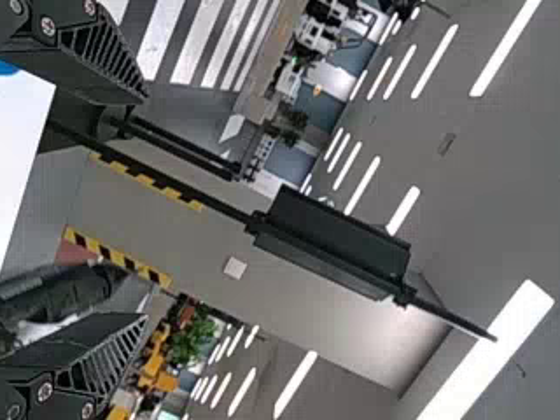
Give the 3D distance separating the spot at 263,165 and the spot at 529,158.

10.00 meters.

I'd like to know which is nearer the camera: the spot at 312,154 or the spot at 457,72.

The spot at 457,72.

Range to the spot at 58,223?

2.40 meters.

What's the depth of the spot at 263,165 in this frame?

12.28 meters.

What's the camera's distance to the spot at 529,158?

2.61 meters.

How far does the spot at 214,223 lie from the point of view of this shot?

2.43 meters.

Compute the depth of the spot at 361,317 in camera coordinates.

2.52 meters.

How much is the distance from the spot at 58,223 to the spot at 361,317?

2.05 meters.

